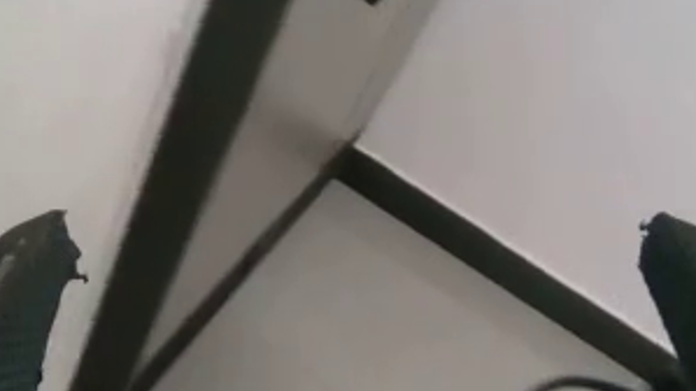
The depth of point [480, 217] is 125.3 centimetres.
The depth of point [636, 108] is 113.3 centimetres.
The depth of point [503, 129] is 117.8 centimetres.
The depth of point [466, 210] is 125.7 centimetres.
The depth of point [604, 164] is 115.6 centimetres.
The depth of point [408, 180] is 125.9 centimetres.
In camera coordinates, point [557, 12] has a depth of 111.5 centimetres.
